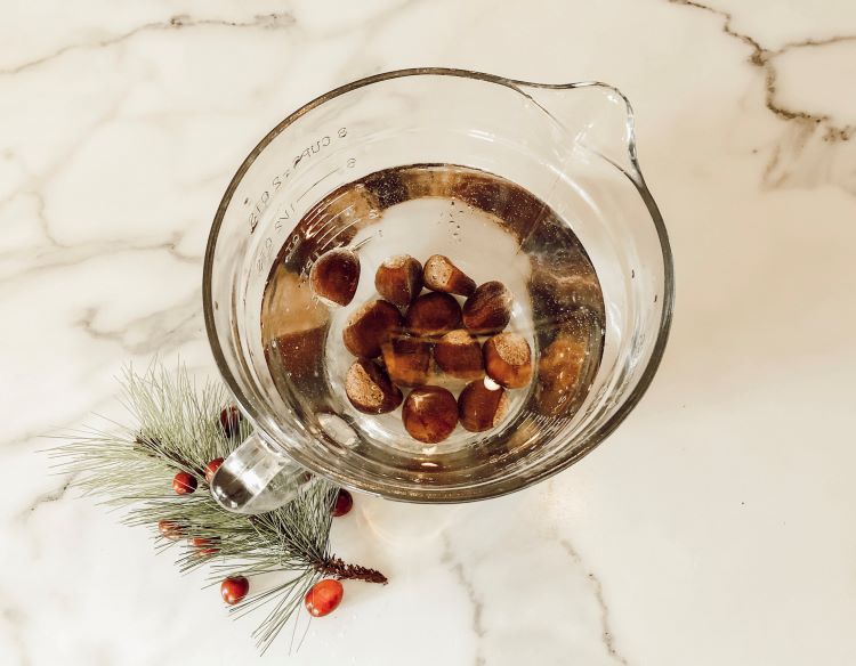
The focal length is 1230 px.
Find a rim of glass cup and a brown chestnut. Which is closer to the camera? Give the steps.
Rim of glass cup: pixel (507, 481), depth: about 53.8 cm
Brown chestnut: pixel (371, 327), depth: about 62.0 cm
Comparison: 53.8 < 62.0
Closer: rim of glass cup
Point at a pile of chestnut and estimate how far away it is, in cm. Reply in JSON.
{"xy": [426, 342], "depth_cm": 62.6}
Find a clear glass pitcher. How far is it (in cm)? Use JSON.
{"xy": [457, 133], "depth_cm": 62.1}
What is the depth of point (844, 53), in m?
0.665
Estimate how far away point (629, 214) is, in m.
0.581
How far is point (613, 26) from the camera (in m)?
0.669
